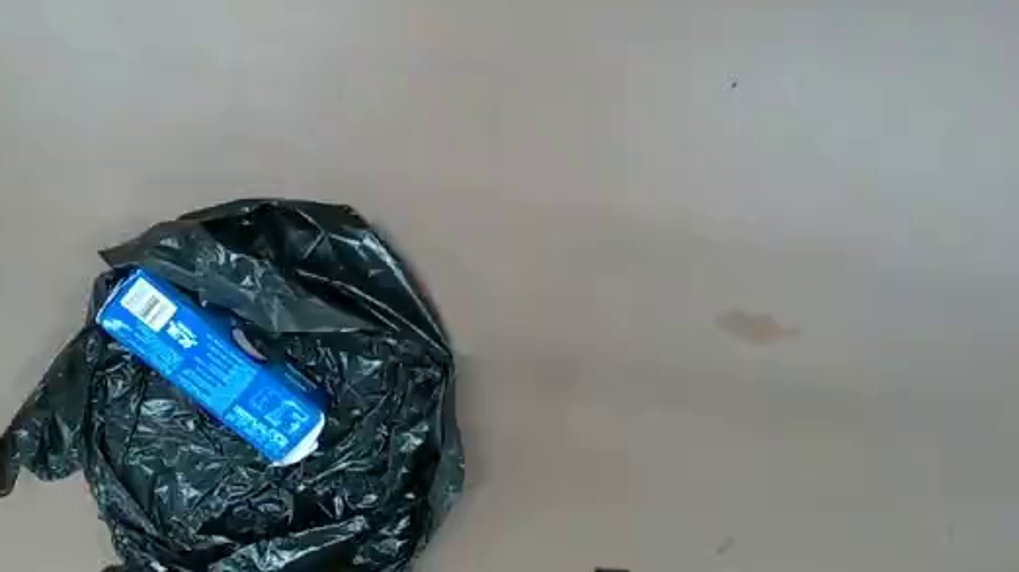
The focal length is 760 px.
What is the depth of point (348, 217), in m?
0.579
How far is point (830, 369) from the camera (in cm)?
63.0
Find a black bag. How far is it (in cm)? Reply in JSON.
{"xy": [285, 557], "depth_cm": 63.8}
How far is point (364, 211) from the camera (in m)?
0.592
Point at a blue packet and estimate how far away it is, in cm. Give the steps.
Position in the image: (196, 344)
Endpoints: (119, 287), (317, 442)
Size in the image = sqrt((317 - 119)^2 + (442 - 287)^2) = 251 px
Physical size: about 18.7 cm
Depth = focal length * physical size / size in the image = 760 * 18.7 / 251 = 56.6 cm
